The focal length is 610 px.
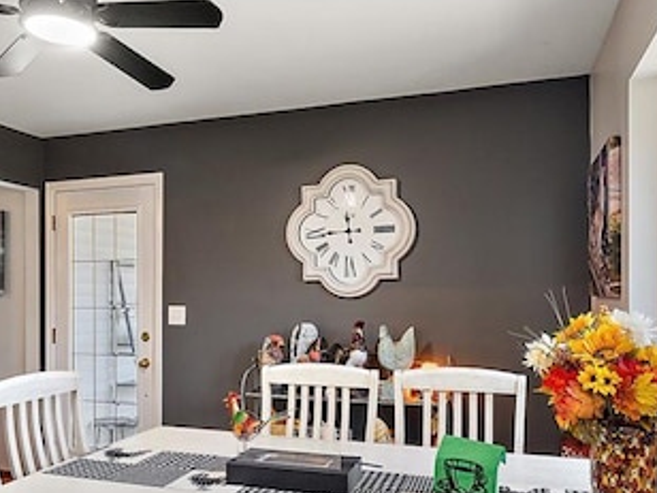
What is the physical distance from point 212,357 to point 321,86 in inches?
68.0

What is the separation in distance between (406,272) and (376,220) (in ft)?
1.11

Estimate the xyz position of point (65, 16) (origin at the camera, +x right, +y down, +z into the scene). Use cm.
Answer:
(-80, -69, 189)

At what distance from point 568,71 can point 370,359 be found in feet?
5.82

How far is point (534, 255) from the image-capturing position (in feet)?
10.7

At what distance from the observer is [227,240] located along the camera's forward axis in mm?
3779

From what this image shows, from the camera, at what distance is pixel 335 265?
3550 millimetres

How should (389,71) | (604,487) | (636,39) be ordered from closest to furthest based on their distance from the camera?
(604,487) → (636,39) → (389,71)

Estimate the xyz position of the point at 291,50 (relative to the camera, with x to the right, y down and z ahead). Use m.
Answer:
(-0.18, -0.87, 2.85)

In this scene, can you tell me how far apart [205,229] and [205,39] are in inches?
54.3

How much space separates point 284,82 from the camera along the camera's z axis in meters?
3.26

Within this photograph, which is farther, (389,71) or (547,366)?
(389,71)

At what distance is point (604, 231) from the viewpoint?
2557mm

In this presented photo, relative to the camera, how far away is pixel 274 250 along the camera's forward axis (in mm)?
3680

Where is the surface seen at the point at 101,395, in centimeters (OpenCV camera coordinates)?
(-154, 102, 395)

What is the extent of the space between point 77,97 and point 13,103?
0.41 m

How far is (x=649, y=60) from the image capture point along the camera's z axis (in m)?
2.19

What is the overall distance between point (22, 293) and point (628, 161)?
12.3 feet

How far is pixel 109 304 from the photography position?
399cm

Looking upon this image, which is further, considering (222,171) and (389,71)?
(222,171)

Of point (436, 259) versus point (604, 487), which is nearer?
point (604, 487)

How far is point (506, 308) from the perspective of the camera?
10.7ft

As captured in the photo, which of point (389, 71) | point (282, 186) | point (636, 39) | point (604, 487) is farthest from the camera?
point (282, 186)
